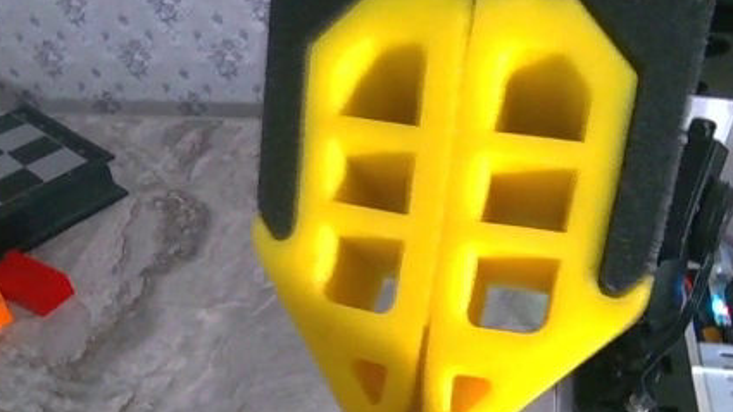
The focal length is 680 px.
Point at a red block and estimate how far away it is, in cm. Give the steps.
Pixel: (28, 283)
Opposite edges: (19, 303), (40, 262)
Apparent span = √((40 - 19)² + (303 - 262)²) = 46 px
Actual span ≈ 3.5 cm
Distance = focal length · actual span / apparent span = 680 · 3.5 / 46 = 51.7 cm
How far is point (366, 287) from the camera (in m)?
0.100
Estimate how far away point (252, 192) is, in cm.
61.1
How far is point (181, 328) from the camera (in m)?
0.487
